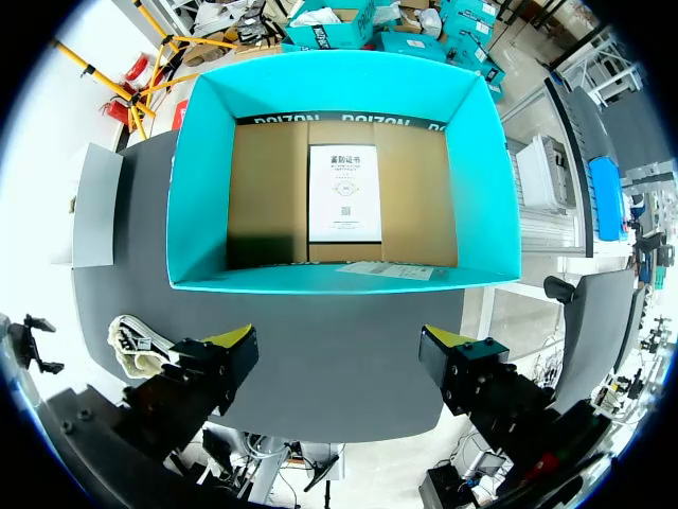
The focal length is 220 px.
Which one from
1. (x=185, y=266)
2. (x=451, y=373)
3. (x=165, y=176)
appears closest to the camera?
(x=451, y=373)

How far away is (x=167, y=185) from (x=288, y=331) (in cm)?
38.2

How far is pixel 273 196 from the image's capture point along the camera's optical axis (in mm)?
345

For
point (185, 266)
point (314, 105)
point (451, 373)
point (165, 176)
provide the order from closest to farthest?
point (451, 373), point (185, 266), point (314, 105), point (165, 176)

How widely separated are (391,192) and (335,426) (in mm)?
463

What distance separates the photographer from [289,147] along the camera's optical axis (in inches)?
13.56

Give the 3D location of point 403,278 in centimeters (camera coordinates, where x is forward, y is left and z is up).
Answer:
(23.4, -6.7, -2.8)

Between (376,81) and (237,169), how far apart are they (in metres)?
0.267

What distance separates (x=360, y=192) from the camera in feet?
1.141

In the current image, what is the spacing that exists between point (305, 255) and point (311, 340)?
143mm

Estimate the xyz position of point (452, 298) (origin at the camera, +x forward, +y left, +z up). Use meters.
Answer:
(0.353, -0.196, -0.082)

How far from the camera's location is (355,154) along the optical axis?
0.347 meters

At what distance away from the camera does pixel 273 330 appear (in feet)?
1.143

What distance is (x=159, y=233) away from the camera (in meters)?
0.343

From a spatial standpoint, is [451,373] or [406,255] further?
[406,255]

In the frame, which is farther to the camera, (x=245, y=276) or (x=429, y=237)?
(x=429, y=237)

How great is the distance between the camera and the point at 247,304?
1.140 feet

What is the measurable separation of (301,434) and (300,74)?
2.103 ft

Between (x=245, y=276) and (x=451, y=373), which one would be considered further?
(x=245, y=276)

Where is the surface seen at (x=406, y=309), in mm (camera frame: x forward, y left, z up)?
(352, -108, -94)

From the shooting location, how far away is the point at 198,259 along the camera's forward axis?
0.252 meters

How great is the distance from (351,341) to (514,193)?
32.6 centimetres

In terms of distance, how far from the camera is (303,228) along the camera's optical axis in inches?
13.66
